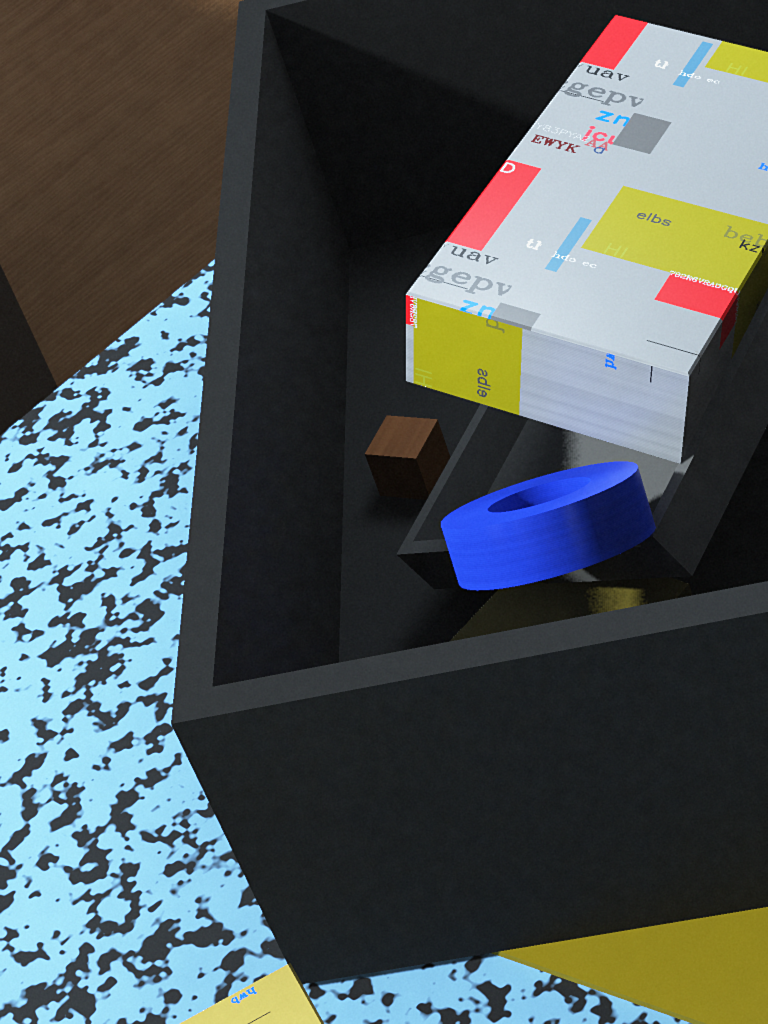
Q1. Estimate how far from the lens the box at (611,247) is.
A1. ~781 millimeters.

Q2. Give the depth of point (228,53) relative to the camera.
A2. ~2723 millimeters.

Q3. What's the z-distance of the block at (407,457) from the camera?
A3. ~891 millimeters.

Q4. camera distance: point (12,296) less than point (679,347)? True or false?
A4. False.

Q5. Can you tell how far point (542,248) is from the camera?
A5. ~781 millimeters.

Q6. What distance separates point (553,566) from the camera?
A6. ~718 millimeters.

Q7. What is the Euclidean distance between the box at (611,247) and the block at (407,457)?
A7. ~141 millimeters.

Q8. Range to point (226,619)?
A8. ~719 millimeters.

